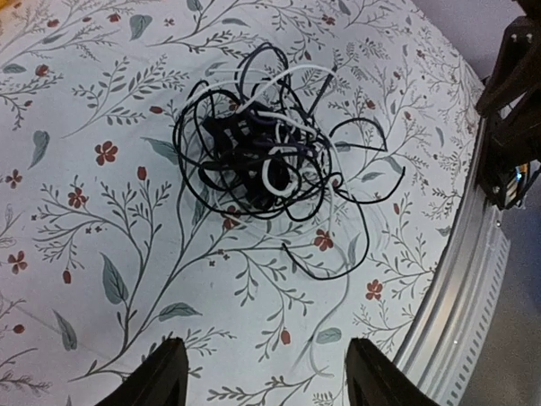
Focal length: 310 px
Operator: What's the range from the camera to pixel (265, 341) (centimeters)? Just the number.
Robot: 19.2
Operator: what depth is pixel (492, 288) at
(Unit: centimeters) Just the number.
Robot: 30.5
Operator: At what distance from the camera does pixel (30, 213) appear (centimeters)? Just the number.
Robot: 15.3
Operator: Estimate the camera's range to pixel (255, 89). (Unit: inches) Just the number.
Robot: 9.2
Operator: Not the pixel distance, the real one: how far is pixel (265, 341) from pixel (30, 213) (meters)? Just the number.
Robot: 0.175
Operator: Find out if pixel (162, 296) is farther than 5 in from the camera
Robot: Yes
